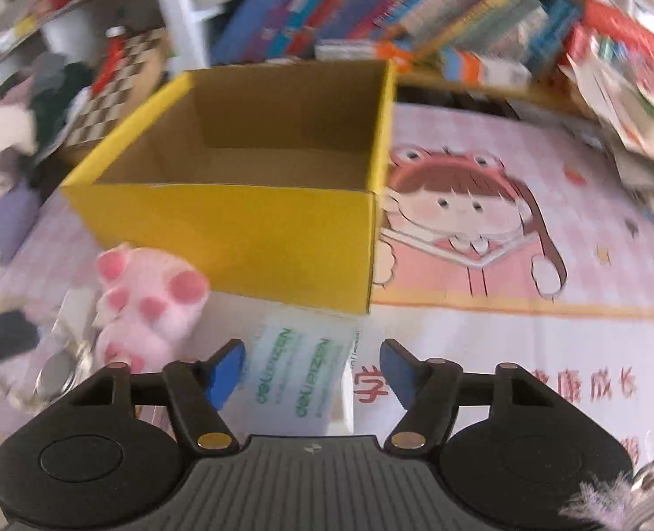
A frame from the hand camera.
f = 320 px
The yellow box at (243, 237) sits 0.19 meters from the camera.
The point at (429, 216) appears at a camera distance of 0.30 meters.
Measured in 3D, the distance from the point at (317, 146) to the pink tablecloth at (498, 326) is 0.28 meters.
